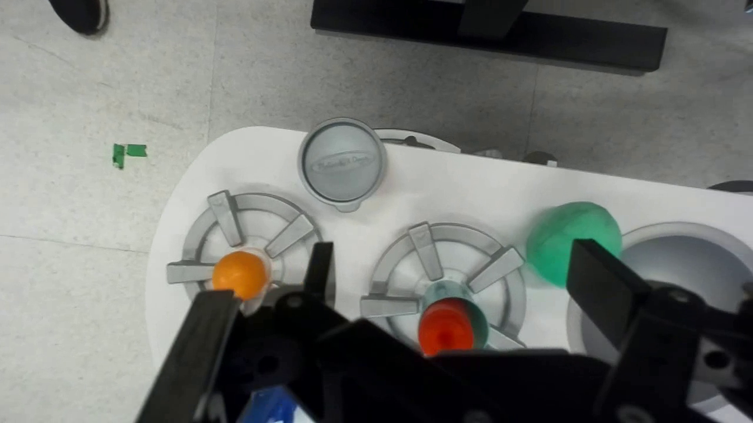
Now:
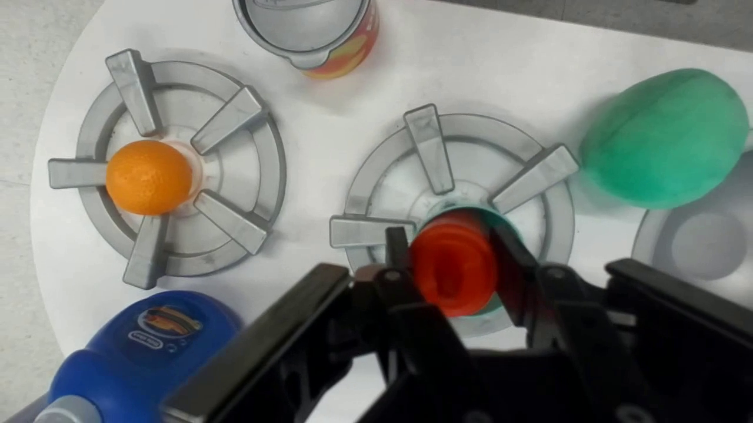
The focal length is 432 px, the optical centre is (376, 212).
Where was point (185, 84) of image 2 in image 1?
[258, 208]
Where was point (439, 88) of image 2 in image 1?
[431, 205]
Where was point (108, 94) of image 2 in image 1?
[205, 216]
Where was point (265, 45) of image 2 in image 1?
[319, 197]
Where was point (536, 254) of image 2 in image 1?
[501, 317]
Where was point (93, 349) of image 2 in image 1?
hidden
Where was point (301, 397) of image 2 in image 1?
on the gripper
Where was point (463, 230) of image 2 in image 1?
[447, 318]
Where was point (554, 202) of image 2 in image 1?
[511, 282]
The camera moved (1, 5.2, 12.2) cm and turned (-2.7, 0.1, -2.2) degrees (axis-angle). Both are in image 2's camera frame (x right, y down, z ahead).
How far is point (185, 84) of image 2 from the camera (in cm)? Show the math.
In image 1: (258, 208)
Lens distortion: small
Corrected for the turn = (258, 208) rotated by (2.7, -0.1, 2.2) degrees = (258, 183)
Disparity in y = 183 - 84 = 99 px
Pixels from centre = 183 - 212 = -29 px
Depth = (focal length × move down - pixels from centre × move ahead) / disparity = (432 × 5.2 - (-29) × 12.2) / 99 = (2246.4 - (-353.8)) / 99 = 2600.2 / 99 = 26.3 cm
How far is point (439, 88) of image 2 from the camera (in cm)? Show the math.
In image 1: (431, 205)
Lens distortion: small
Corrected for the turn = (431, 205) rotated by (2.7, -0.1, 2.2) degrees = (431, 187)
Disparity in y = 187 - 88 = 99 px
Pixels from centre = 187 - 212 = -25 px
Depth = (focal length × move down - pixels from centre × move ahead) / disparity = (432 × 5.2 - (-25) × 12.2) / 99 = (2246.4 - (-305)) / 99 = 2551.4 / 99 = 25.8 cm
